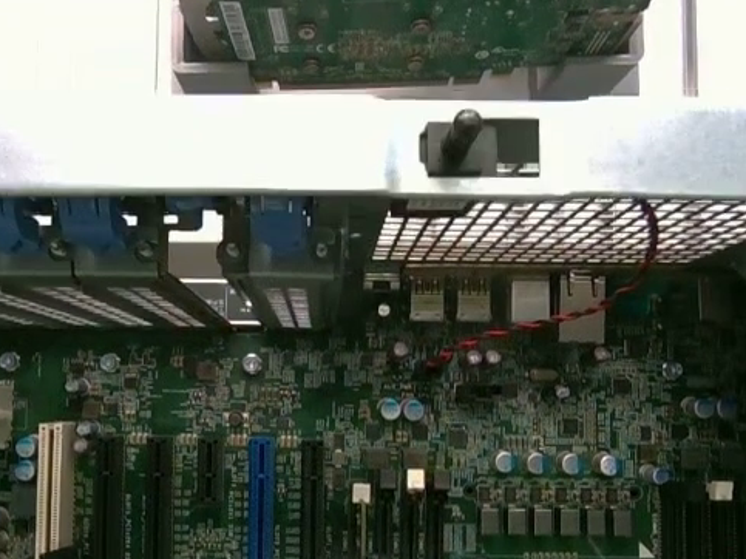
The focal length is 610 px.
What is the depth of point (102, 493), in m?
0.239
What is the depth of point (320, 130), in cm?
10.0
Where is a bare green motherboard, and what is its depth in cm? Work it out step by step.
Pixel: (301, 37)
Opposite edges: (224, 38), (629, 38)
Size in the image = 629 - 224 = 405 px
True size ≈ 14.9 cm
Depth = focal length × true size / size in the image = 610 × 14.9 / 405 = 22.4 cm
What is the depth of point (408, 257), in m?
0.209
